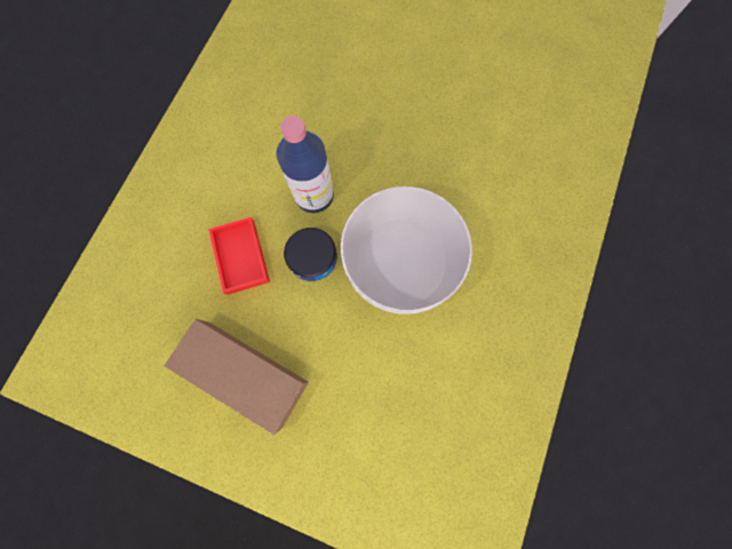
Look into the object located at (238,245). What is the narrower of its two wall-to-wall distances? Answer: 6.3 cm
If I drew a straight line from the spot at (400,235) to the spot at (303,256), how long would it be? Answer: 17.0 cm
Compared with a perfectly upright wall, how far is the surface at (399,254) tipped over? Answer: 90°
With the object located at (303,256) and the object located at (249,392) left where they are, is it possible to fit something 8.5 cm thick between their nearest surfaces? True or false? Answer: True
